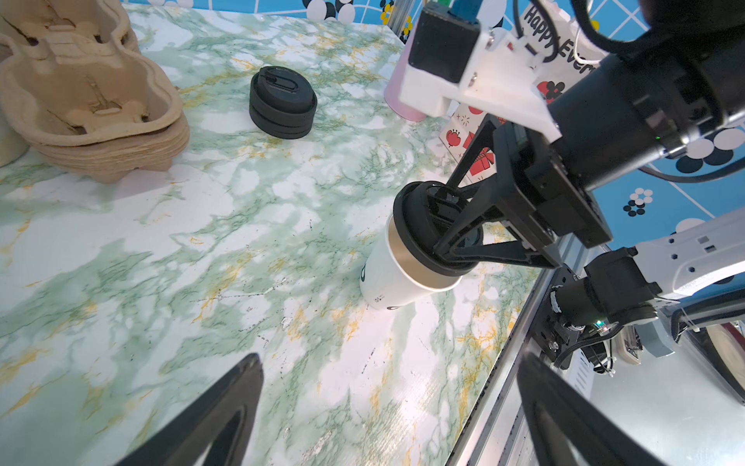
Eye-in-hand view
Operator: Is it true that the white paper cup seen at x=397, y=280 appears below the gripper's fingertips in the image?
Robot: no
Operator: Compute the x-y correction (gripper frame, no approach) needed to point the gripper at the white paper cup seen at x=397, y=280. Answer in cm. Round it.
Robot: 1 cm to the right / 7 cm down
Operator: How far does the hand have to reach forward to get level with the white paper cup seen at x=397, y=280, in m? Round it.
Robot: 0.12 m
